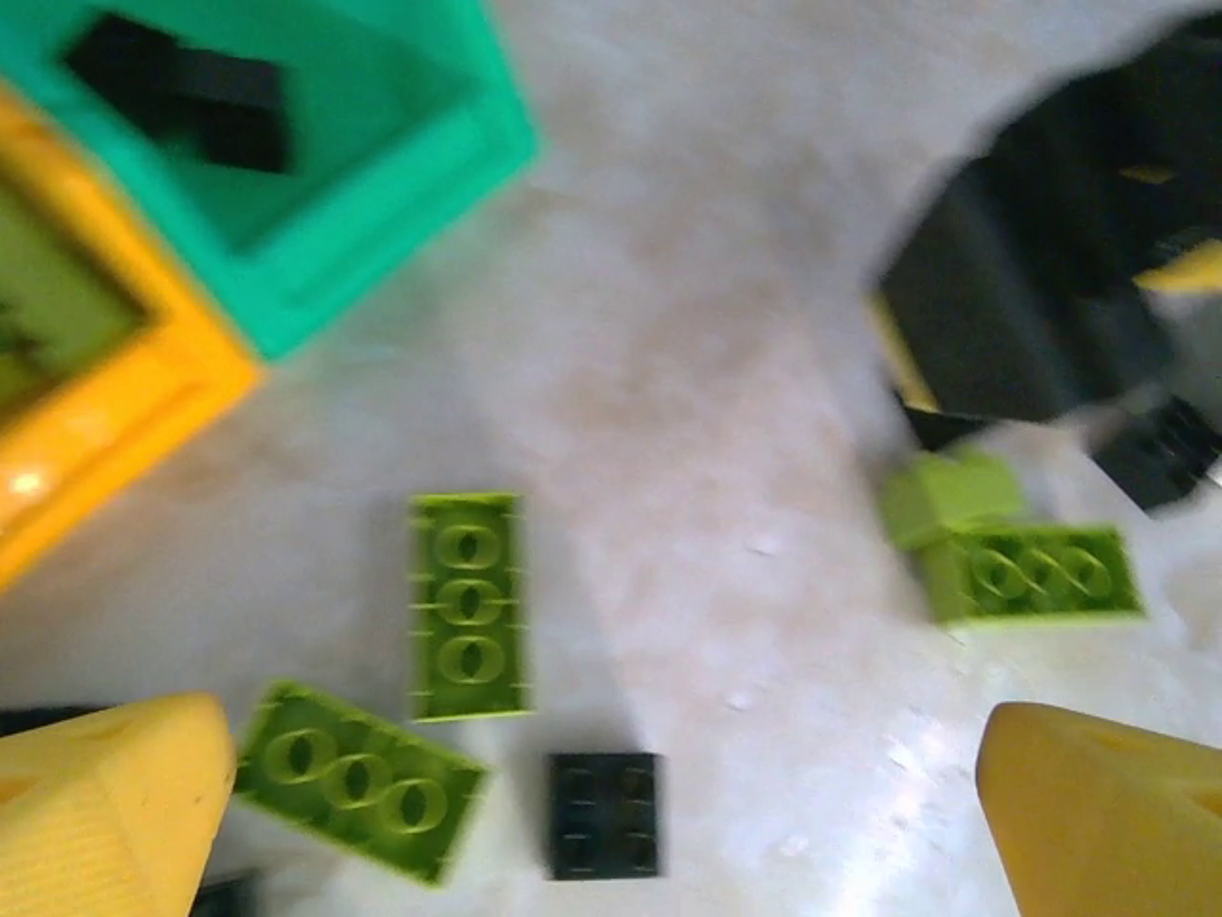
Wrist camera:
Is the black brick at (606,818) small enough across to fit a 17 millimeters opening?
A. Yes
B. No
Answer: B.
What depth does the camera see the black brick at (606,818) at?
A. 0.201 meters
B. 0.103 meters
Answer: A.
